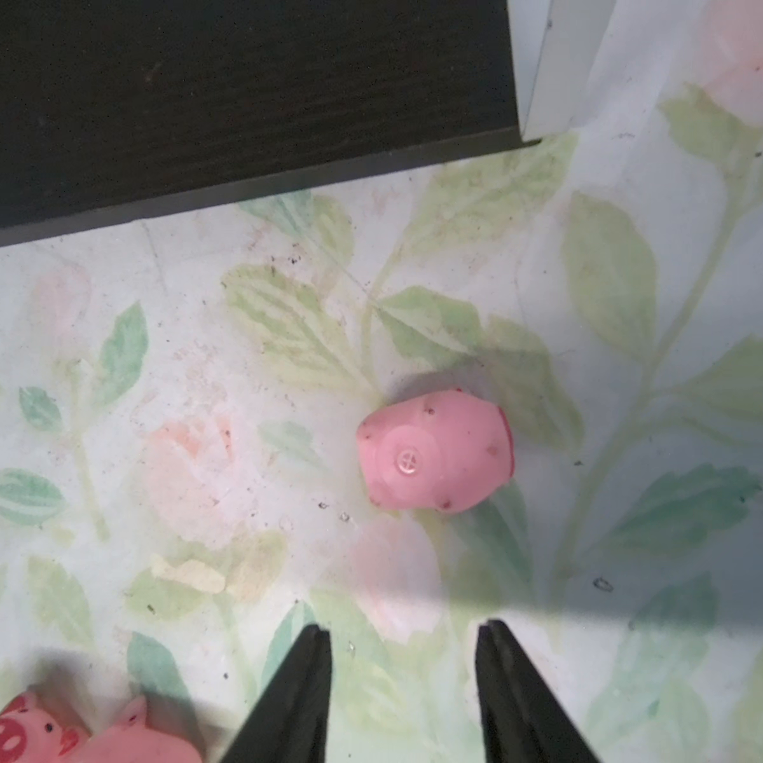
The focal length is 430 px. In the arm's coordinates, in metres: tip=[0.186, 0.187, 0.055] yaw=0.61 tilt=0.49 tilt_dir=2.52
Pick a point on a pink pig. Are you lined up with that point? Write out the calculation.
Pink pig: at (435, 453)
Going straight down, the gripper lands at: (419, 558)
Offset right in the image ≈ 0.008 m
Offset up in the image ≈ 0.036 m
Image right, in the arm's axes = (cos(yaw), sin(yaw)) = (cos(0.61), sin(0.61)) = (0.820, 0.573)
Image up, in the arm's axes = (-sin(yaw), cos(yaw)) = (-0.573, 0.820)
Move = offset right × image right + offset up × image up = 0.008 × (0.820, 0.573) + 0.036 × (-0.573, 0.820) = (-0.014, 0.034) m
New position = tip + move = (0.186, 0.187) + (-0.014, 0.034) = (0.172, 0.221) m
Distance to move = √((-0.014)² + 0.034²) = 0.037 m
Lined up (within 0.02 m)? 0.037 ≥ 0.02, so no
